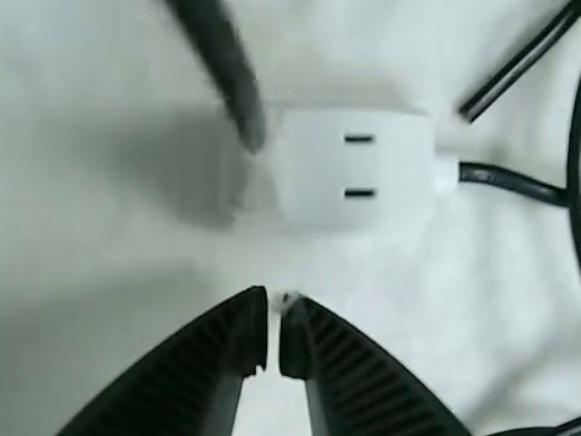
From the look of it, the outlet socket @ (356, 174) is 0.14 meters from the camera.
The scene depth at the surface at (39, 262) is 0.14 meters.
The surface at (487, 241) lies at roughly 0.15 meters from the camera.
Seen from the camera, the surface at (574, 270) lies at a depth of 0.15 meters.
Measured from the camera, the surface at (554, 304) is 0.15 meters away.
The straight-line distance between the surface at (82, 1) and the outlet socket @ (356, 174) is 0.08 meters.
